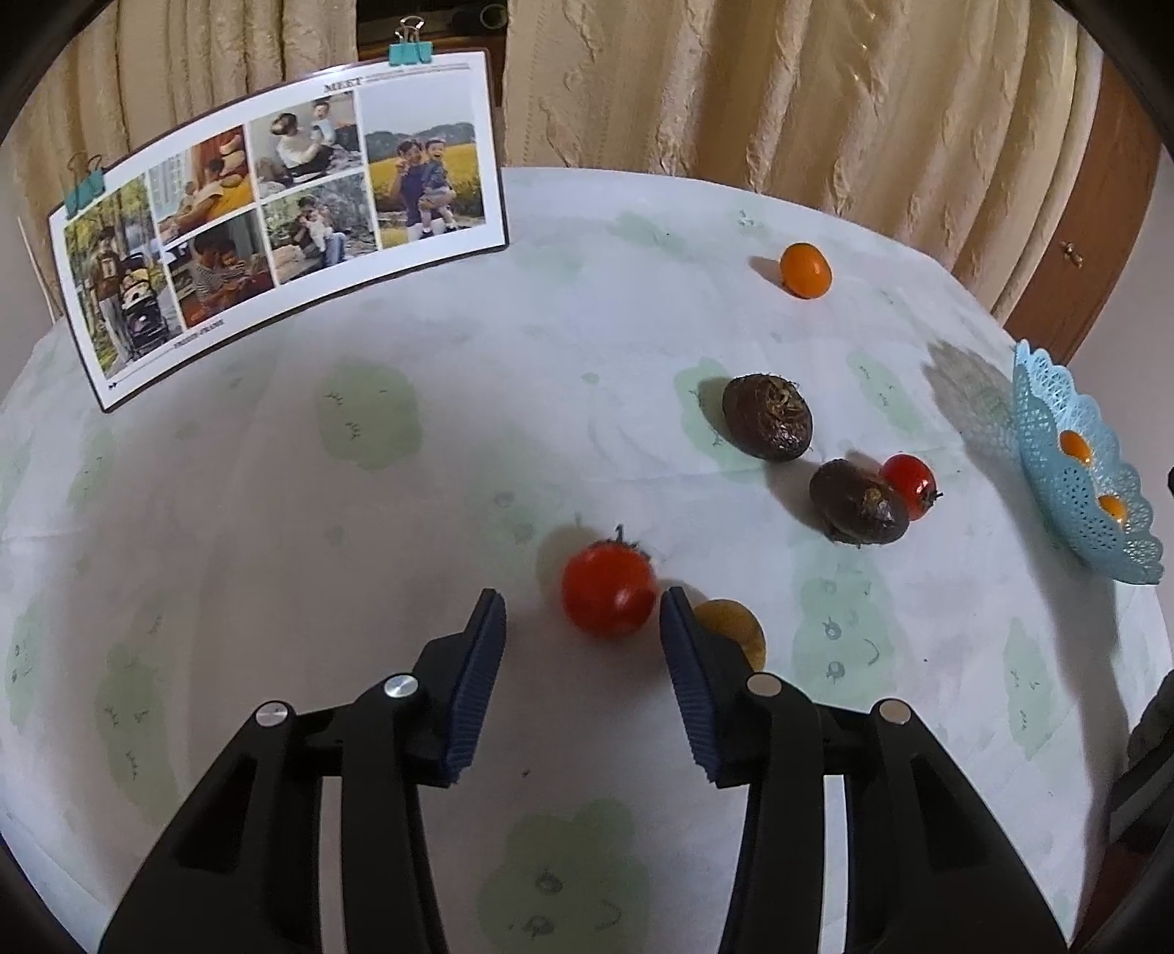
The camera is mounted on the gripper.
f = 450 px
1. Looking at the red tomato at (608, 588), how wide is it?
About 2.8 cm
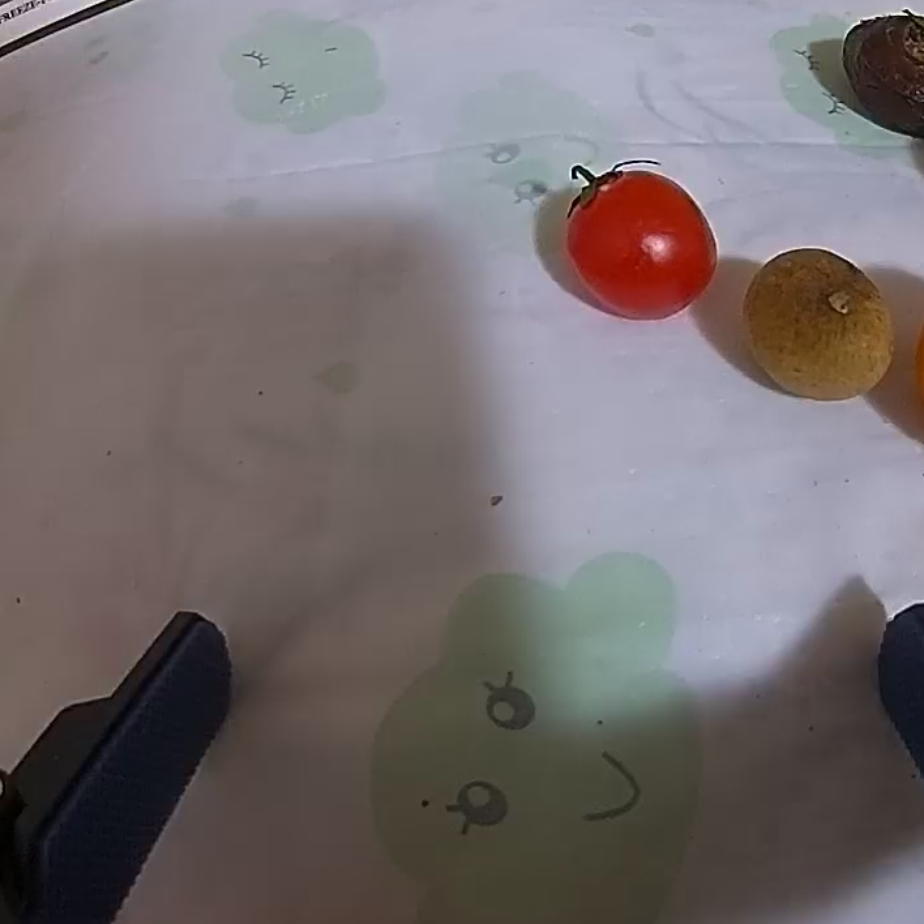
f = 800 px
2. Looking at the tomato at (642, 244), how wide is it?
About 2.7 cm
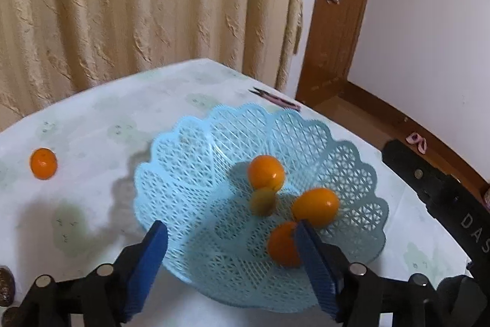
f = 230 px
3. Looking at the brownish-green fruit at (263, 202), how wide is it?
About 2.4 cm
